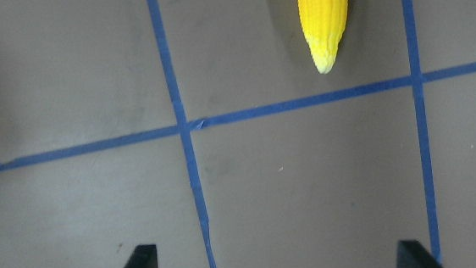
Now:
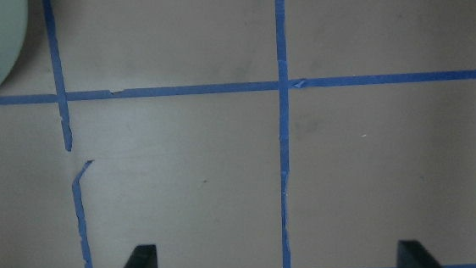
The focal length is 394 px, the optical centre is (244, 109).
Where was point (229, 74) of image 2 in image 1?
[123, 125]
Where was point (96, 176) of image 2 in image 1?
[3, 256]
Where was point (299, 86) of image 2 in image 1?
[200, 127]
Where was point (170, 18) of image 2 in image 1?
[49, 76]
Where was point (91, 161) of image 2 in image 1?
out of view
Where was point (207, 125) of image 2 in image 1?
[111, 184]
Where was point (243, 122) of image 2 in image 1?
[148, 174]
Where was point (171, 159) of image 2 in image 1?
[79, 225]
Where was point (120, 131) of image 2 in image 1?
[19, 203]
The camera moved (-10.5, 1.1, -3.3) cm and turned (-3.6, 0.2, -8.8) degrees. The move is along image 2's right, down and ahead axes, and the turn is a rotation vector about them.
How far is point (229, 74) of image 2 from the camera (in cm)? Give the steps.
Match in image 1: (123, 125)
Lens distortion: small
With the camera's turn undone = (123, 125) rotated by (3.6, -0.2, 8.8) degrees = (122, 81)
Disparity in x = 122 - 229 = -107 px
Pixels from centre = 122 - 244 = -122 px
Depth = (focal length * move right - pixels from centre * move ahead) / disparity = (394 * (-10.5) - (-122) * (-3.3)) / (-107) = (-4137 - 402.6) / (-107) = -4539.6 / (-107) = 42.4 cm
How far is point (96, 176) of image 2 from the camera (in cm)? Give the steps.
Match in image 1: (3, 256)
Lens distortion: small
With the camera's turn undone = (3, 256) rotated by (3.6, -0.2, 8.8) degrees = (-12, 191)
Disparity in x = -12 - 96 = -108 px
Pixels from centre = -12 - 244 = -256 px
Depth = (focal length * move right - pixels from centre * move ahead) / disparity = (394 * (-10.5) - (-256) * (-3.3)) / (-108) = (-4137 - 844.8) / (-108) = -4981.8 / (-108) = 46.1 cm
